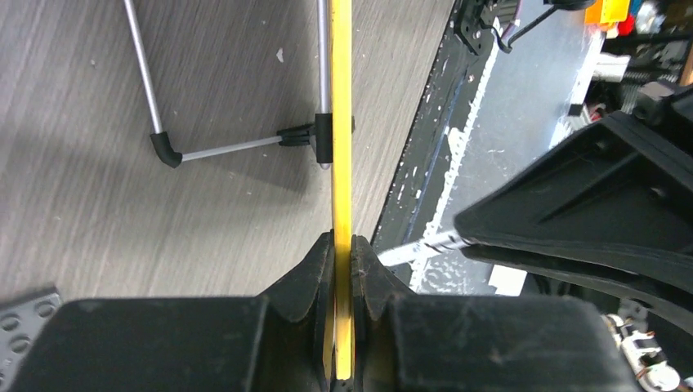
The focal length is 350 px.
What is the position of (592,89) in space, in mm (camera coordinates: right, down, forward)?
(2338, -1033, 3308)

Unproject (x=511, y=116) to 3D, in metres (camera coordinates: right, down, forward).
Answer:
(0.284, -0.140, 0.601)

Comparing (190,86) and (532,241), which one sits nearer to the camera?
(532,241)

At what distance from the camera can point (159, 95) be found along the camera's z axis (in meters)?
0.236

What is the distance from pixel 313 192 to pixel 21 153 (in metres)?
0.213

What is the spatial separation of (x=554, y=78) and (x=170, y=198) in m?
0.740

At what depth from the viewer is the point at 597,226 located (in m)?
0.145

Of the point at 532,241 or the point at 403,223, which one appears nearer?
the point at 532,241

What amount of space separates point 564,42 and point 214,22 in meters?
0.709

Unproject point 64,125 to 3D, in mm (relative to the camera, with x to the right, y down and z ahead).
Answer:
(-166, -43, 206)

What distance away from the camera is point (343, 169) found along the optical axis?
111mm

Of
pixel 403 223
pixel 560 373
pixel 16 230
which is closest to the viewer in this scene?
pixel 560 373

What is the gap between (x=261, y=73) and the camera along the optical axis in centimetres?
28.1

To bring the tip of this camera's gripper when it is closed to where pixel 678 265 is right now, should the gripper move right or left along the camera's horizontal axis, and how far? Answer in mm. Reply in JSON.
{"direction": "right", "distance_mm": 117}

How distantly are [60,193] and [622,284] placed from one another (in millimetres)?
300

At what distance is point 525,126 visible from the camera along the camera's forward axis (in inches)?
25.58

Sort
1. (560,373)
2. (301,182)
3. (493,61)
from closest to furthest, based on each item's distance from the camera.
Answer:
(560,373), (301,182), (493,61)

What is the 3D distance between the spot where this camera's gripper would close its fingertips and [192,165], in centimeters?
16.3

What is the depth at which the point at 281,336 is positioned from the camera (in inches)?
1.54

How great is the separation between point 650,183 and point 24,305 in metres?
0.326

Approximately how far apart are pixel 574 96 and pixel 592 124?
2.594 ft

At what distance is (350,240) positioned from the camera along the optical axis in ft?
0.402

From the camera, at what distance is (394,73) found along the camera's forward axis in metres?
0.385

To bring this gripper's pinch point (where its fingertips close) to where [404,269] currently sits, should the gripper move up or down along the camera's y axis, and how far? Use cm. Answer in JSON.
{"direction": "down", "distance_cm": 7.9}

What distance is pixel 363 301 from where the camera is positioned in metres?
0.077

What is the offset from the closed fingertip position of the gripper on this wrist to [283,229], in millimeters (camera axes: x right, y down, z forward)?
(-56, 11, 182)

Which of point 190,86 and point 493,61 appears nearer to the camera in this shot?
point 190,86
